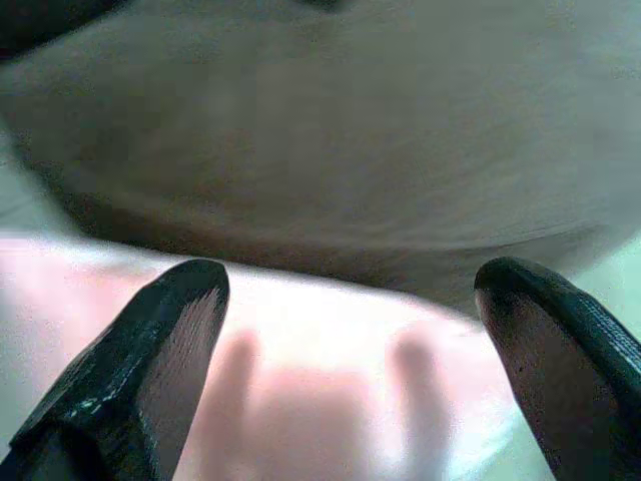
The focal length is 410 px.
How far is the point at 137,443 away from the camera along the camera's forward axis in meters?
0.06

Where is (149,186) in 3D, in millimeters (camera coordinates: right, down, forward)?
(-88, -26, 206)

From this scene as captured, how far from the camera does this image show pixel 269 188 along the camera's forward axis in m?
0.20

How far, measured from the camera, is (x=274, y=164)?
0.20 m

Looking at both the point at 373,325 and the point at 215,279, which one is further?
the point at 373,325

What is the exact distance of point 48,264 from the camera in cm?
19.3

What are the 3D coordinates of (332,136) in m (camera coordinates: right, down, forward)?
(0.004, -0.050, 0.201)

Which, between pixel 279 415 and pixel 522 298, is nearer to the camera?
pixel 522 298

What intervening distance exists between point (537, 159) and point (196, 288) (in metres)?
0.19

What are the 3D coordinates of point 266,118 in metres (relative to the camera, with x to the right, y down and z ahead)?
(-0.029, -0.060, 0.204)

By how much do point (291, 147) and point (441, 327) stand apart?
0.355 feet

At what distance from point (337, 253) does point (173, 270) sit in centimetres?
11.6

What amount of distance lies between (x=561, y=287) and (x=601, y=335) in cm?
1.4

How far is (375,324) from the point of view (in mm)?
177

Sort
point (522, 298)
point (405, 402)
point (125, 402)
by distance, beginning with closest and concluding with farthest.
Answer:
1. point (125, 402)
2. point (522, 298)
3. point (405, 402)

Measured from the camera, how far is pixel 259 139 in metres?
0.20

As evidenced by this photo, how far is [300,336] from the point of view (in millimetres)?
172

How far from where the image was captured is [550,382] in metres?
0.07

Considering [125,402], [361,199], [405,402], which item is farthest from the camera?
[361,199]

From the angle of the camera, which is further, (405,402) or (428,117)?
(428,117)

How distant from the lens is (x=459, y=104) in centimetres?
20.7

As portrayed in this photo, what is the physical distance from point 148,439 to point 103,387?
0.041 ft

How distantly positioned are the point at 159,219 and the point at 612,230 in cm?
25.1
